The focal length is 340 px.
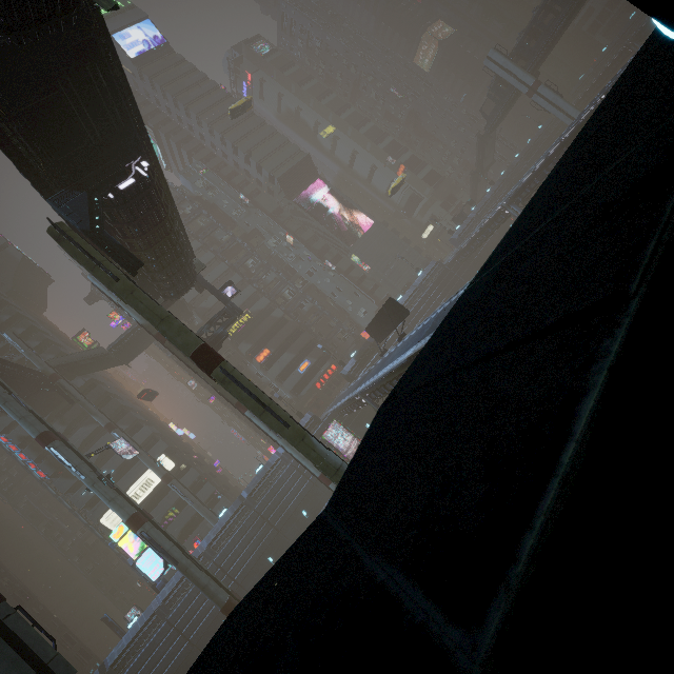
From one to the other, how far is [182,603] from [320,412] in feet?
92.5

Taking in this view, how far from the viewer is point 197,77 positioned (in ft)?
216

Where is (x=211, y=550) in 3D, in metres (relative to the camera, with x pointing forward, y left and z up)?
(35.16, 13.13, -22.25)

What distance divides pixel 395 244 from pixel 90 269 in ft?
190

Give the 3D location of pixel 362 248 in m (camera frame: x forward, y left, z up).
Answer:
(63.59, -4.87, 16.79)

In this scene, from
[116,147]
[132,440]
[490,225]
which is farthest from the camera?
[490,225]

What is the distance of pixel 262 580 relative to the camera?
115 centimetres

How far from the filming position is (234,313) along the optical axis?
31391 mm

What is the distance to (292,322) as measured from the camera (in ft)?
179

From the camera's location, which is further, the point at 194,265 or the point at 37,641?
the point at 194,265

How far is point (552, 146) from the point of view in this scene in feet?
112

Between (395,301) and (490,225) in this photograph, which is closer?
(395,301)

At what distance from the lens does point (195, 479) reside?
47.0 meters

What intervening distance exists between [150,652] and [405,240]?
70.0 m

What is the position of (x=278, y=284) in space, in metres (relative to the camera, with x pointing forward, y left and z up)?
(57.53, 9.98, 8.90)

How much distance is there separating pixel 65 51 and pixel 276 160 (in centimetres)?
5545

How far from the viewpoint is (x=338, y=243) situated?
63.7m

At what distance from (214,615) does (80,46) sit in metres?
43.4

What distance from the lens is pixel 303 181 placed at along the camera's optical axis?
65250 mm

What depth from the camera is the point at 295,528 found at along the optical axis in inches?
1457

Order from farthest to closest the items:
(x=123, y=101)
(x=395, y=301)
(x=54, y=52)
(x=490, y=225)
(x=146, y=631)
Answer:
(x=490, y=225), (x=146, y=631), (x=395, y=301), (x=123, y=101), (x=54, y=52)

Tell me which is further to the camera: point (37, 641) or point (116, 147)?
point (116, 147)

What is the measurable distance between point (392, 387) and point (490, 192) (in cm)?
5260
